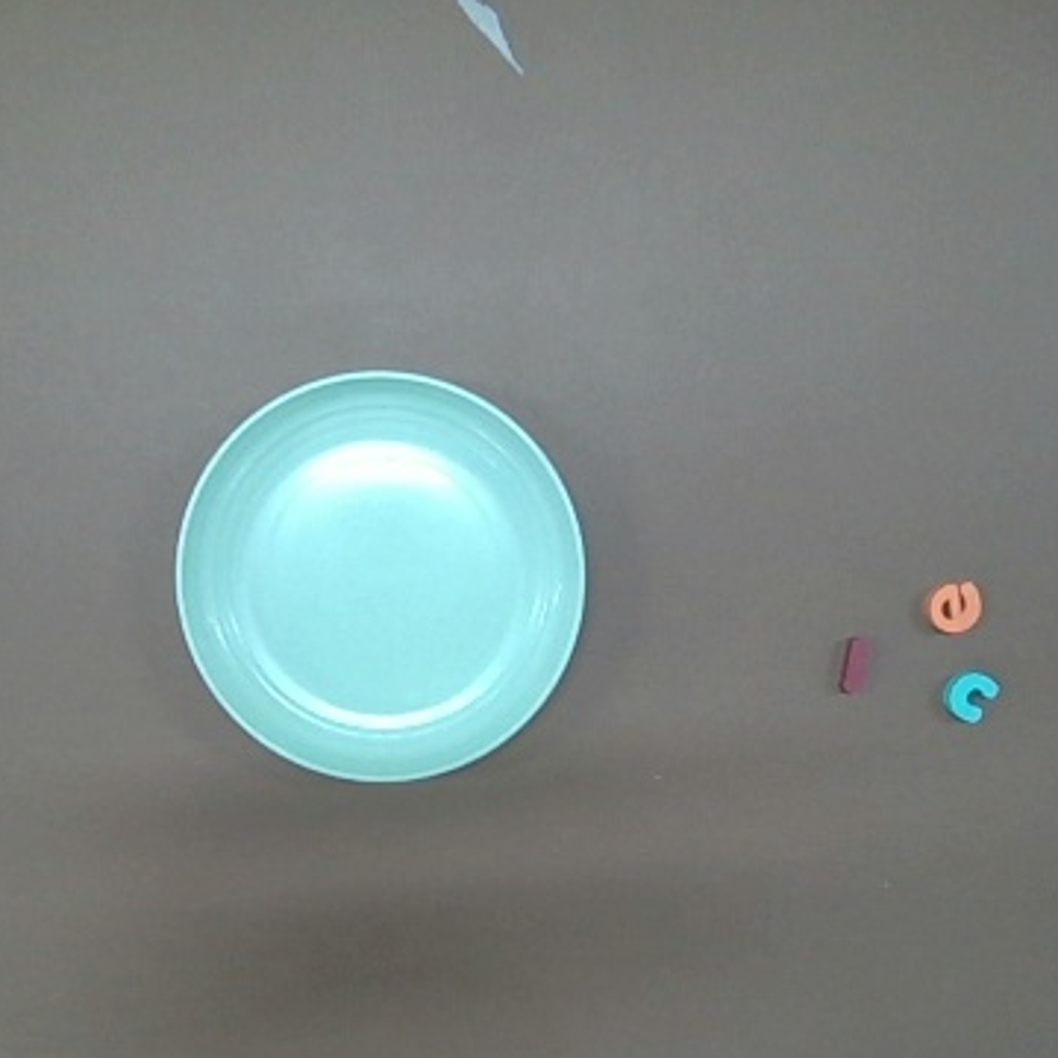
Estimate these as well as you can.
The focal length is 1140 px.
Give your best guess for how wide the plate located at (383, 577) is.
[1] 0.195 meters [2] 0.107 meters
1
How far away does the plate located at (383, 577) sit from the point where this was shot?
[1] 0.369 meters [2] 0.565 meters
2
